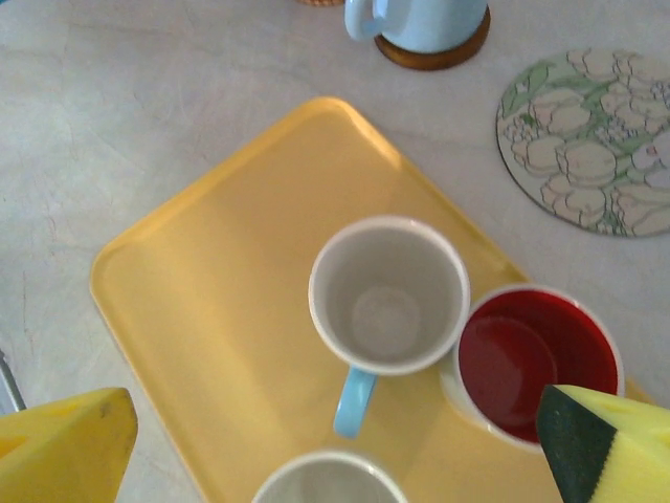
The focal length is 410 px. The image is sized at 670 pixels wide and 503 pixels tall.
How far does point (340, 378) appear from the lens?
29.8 centimetres

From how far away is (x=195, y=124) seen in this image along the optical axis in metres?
0.391

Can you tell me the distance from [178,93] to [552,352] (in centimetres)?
39.7

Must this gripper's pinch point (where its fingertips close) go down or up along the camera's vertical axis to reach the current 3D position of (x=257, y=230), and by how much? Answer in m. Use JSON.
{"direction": "up", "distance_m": 0.054}

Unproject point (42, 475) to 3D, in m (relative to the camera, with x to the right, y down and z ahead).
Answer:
(-0.046, 0.036, 0.066)

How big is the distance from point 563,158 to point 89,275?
0.403 meters

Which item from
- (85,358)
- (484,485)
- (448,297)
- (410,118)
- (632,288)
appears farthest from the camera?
(410,118)

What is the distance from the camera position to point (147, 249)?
34.9 cm

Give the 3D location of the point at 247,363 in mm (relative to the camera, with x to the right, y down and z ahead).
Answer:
(-62, 83, 309)

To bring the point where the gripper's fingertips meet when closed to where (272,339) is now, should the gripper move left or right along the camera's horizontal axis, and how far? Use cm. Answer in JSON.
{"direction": "left", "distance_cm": 4.5}

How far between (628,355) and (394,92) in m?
0.282

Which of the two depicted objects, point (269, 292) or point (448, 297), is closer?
point (448, 297)

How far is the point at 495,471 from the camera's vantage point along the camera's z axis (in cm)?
26.8

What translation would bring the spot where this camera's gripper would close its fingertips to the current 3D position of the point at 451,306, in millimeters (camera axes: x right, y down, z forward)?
(66, -5, 134)

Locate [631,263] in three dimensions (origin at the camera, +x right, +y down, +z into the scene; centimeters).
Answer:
(22.6, 0.8, 30.5)

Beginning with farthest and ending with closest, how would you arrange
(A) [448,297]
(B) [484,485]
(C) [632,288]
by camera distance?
1. (C) [632,288]
2. (B) [484,485]
3. (A) [448,297]

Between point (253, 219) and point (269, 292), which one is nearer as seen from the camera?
point (269, 292)

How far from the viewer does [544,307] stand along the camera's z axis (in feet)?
0.788

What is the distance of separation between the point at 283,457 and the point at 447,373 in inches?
5.26

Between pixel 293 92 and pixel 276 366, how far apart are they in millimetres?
251

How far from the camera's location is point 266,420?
0.294m

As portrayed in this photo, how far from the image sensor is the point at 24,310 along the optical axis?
1.134 ft

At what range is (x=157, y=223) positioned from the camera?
0.354 m

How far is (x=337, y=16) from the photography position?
0.416 metres

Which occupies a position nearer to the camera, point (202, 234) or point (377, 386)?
point (377, 386)

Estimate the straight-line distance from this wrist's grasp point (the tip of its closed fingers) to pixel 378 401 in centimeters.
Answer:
21.2

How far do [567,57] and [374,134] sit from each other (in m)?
0.194
